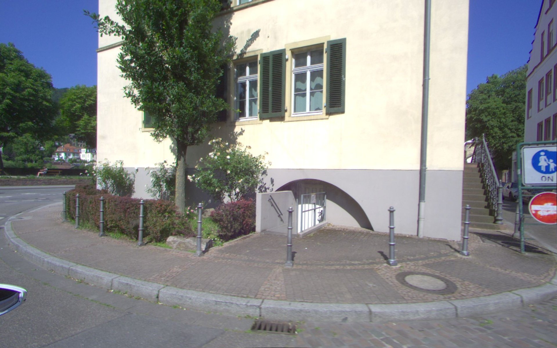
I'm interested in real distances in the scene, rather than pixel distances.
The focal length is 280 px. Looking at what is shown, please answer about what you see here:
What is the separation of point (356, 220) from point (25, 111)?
39197mm

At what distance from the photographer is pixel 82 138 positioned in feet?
142

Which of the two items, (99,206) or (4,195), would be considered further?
(4,195)

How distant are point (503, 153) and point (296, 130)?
5221 centimetres

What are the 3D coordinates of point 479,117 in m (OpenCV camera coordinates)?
(30.89, -9.25, 43.91)

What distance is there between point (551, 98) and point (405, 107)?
26.6 metres

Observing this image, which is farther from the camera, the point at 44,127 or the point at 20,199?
the point at 44,127

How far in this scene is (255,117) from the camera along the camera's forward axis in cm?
889

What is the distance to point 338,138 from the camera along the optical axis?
7470 mm

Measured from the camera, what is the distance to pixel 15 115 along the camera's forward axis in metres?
32.2

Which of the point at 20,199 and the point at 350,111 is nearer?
the point at 350,111

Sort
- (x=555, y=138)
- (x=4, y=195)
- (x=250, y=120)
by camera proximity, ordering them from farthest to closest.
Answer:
(x=555, y=138)
(x=4, y=195)
(x=250, y=120)

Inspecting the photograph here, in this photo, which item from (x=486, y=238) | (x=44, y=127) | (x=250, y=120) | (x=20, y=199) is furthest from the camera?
(x=44, y=127)

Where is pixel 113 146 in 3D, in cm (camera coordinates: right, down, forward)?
(-692, -133, 1195)

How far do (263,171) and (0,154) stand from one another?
128ft

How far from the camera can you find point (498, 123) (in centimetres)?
4367

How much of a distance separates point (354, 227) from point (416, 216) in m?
1.63

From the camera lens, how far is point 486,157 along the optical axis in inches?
399

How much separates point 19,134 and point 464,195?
3952cm

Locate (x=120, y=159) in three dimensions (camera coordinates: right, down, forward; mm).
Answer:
(-6515, -806, 11723)

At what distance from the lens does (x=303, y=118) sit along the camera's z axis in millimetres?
7900

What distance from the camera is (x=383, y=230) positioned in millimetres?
6986

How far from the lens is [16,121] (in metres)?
32.4
